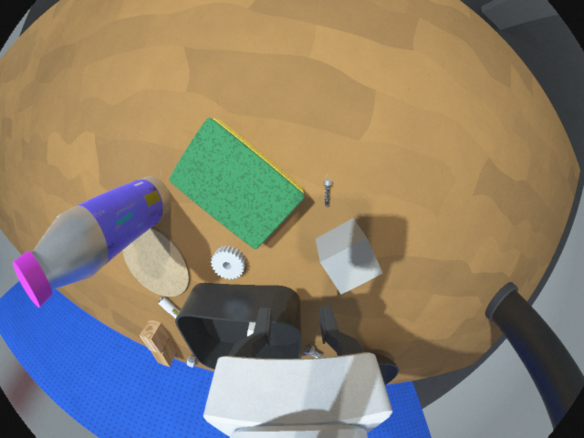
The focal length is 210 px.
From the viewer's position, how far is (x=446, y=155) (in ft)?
0.54

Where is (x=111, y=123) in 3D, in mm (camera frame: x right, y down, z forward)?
(-197, -104, 151)

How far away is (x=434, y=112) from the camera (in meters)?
0.15

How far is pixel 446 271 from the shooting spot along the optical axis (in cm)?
21.7

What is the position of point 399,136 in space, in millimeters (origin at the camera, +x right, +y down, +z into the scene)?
(96, -74, 161)

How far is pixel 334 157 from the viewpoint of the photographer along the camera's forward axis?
0.557 feet

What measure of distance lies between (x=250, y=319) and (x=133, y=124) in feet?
0.74

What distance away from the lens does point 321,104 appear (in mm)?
153

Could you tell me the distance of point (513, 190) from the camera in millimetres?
173

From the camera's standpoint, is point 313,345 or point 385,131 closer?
point 385,131

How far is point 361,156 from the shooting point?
0.17m

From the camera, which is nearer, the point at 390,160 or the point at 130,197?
the point at 130,197

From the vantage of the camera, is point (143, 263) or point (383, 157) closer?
point (383, 157)

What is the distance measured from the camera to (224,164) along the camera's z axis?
0.15 metres

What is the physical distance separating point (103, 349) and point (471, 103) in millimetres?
1069

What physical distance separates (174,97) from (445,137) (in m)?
0.26

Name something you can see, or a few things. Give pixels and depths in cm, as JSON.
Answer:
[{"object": "bolt", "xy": [327, 192], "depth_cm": 17.6}, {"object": "coaster", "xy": [158, 263], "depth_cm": 20.9}, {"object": "bottle", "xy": [91, 236], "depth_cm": 8.6}, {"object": "cube", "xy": [348, 256], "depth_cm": 15.8}, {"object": "bin", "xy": [242, 308], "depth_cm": 18.5}, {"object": "gear", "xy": [231, 257], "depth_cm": 19.5}]

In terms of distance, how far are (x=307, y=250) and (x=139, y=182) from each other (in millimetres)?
173
